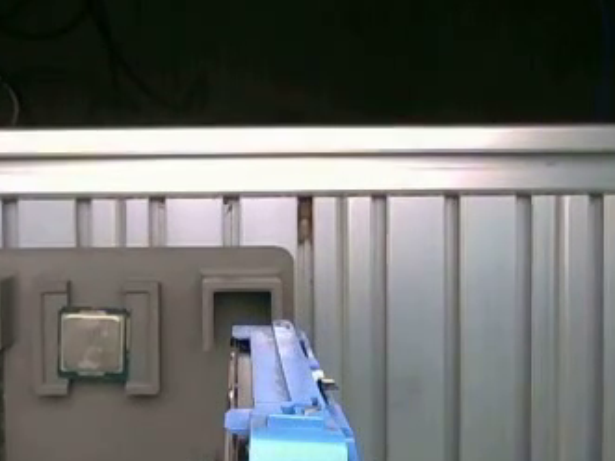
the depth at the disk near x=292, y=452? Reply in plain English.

Along the camera's viewing axis, the disk near x=292, y=452 is 0.131 m out.

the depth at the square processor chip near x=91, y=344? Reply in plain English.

Along the camera's viewing axis, the square processor chip near x=91, y=344 is 0.372 m out.

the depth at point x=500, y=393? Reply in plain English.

Along the camera's viewing axis, point x=500, y=393 is 0.417 m out.

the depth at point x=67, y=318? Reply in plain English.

Along the camera's viewing axis, point x=67, y=318 is 0.371 m out.

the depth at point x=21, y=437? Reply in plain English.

Along the camera's viewing axis, point x=21, y=437 is 0.380 m out.

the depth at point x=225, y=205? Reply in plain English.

Along the camera's viewing axis, point x=225, y=205 is 0.398 m out.

